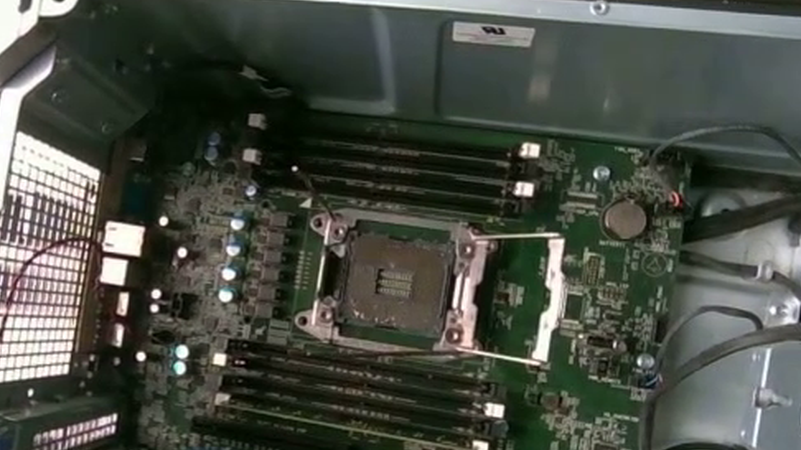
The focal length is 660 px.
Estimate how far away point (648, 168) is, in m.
0.331
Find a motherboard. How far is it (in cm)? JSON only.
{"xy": [358, 295], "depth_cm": 35.4}
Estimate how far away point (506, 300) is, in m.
0.341
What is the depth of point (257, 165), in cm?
35.9
